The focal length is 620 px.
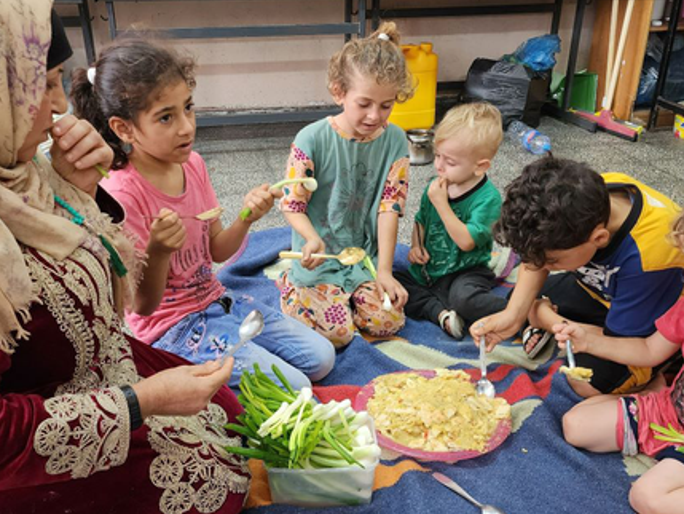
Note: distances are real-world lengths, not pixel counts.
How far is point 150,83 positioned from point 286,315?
930 mm

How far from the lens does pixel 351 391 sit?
75.8 inches

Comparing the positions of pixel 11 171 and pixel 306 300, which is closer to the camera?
pixel 11 171

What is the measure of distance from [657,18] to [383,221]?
3.68 meters

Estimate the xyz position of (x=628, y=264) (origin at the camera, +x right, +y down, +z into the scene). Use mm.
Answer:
(764, 19, 1689)

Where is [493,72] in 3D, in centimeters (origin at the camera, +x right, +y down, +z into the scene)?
(110, -135, 458)

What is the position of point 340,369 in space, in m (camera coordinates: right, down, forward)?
(-0.01, 0.37, 2.07)

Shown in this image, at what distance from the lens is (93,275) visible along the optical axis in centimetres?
114

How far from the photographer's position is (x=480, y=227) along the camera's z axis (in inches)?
87.9

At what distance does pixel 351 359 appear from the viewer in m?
2.09

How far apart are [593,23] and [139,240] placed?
15.4 feet

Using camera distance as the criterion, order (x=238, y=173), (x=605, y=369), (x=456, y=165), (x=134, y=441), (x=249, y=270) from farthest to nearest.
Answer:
(x=238, y=173)
(x=249, y=270)
(x=456, y=165)
(x=605, y=369)
(x=134, y=441)

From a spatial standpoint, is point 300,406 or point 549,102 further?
point 549,102

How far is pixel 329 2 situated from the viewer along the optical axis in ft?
15.2

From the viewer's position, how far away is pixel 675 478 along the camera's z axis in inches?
58.8

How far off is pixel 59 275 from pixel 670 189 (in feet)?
11.1

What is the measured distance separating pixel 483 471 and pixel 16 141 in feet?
4.38

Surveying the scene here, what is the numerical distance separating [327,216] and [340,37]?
2988 millimetres

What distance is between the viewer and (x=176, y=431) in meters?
1.36

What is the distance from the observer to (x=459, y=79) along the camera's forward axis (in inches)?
202

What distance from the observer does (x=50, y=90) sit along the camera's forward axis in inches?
42.5

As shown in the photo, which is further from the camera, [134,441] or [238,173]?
[238,173]

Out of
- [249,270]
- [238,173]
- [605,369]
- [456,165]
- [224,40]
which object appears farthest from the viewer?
[224,40]
